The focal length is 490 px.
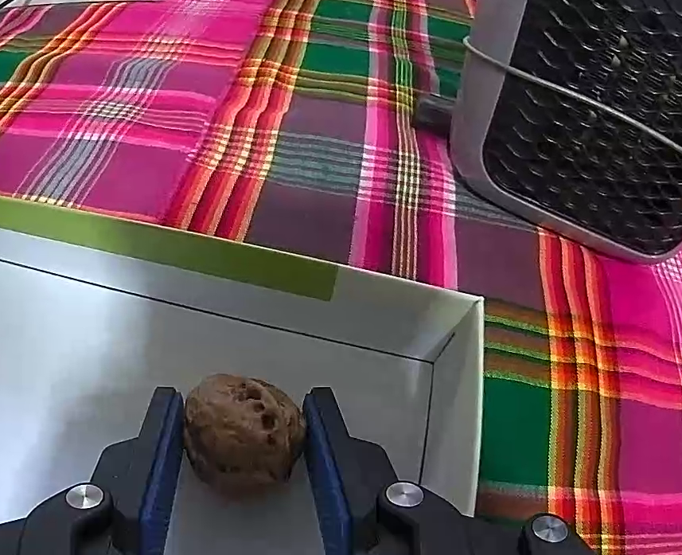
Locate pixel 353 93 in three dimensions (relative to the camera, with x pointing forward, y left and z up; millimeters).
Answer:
(231, -9, 90)

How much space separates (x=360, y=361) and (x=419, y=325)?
0.022 metres

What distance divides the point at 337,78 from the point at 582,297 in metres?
0.157

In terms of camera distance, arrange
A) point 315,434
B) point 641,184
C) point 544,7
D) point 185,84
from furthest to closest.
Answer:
1. point 185,84
2. point 641,184
3. point 544,7
4. point 315,434

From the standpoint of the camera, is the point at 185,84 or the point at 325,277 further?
the point at 185,84

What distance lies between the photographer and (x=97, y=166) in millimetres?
178

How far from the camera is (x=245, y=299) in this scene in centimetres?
13.5

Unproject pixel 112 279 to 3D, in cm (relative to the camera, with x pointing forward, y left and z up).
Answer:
(13.8, 6.9, 0.0)

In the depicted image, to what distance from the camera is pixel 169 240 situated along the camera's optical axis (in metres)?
0.121

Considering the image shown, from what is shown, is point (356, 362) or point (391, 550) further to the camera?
point (356, 362)

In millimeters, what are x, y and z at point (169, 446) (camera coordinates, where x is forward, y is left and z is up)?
(92, 34, -35)

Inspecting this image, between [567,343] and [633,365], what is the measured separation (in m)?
0.032

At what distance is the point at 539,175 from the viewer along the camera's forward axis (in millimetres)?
166

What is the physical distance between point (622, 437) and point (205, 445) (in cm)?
13.7

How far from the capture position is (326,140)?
0.205m

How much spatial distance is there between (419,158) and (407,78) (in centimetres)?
7.3

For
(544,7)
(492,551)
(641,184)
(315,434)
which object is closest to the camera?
(492,551)

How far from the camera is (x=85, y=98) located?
0.671ft

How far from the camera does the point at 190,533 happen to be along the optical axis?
0.107m

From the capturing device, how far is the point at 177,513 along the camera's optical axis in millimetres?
110

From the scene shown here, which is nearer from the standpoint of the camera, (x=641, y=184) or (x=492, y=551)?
(x=492, y=551)

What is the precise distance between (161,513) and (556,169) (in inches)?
6.36

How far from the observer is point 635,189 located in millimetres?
156
